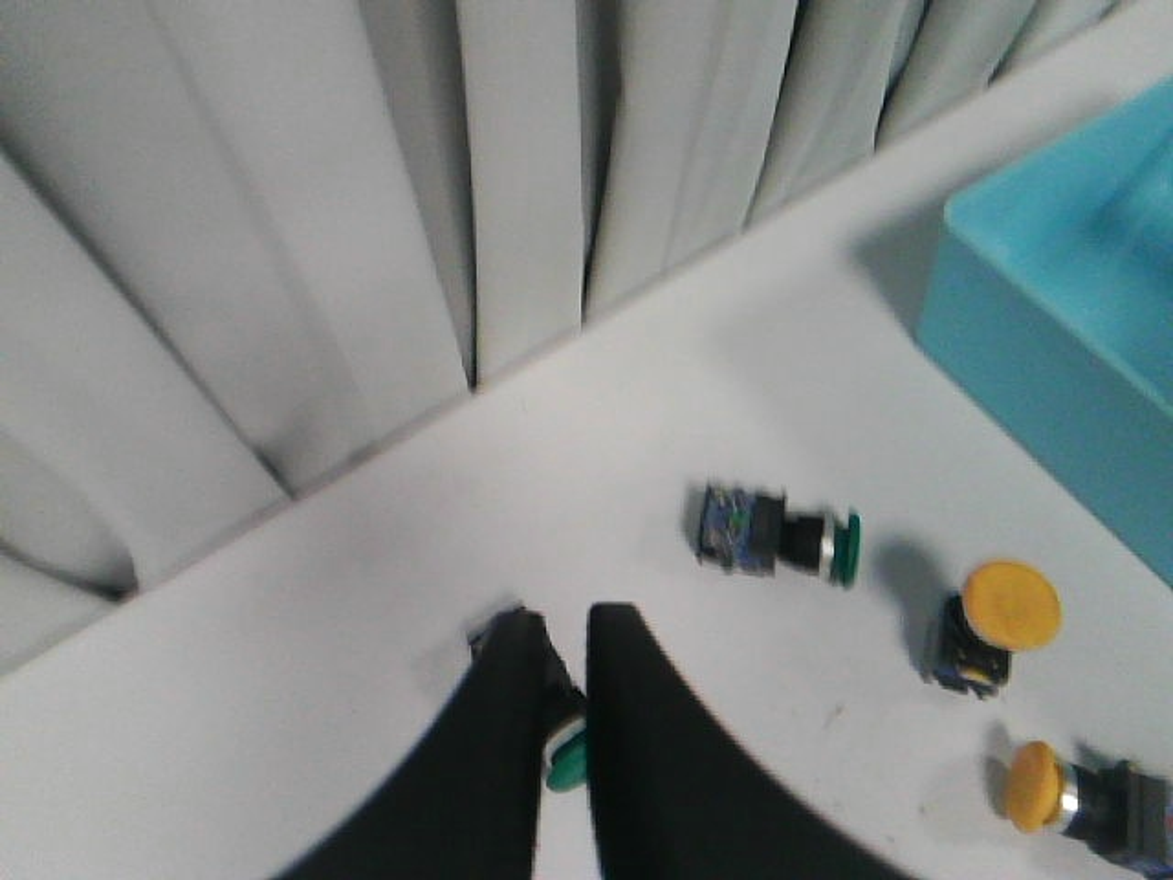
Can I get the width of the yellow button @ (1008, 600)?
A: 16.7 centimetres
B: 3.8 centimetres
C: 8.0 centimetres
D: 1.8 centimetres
B
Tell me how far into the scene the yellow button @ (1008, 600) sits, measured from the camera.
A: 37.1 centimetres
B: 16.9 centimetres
A
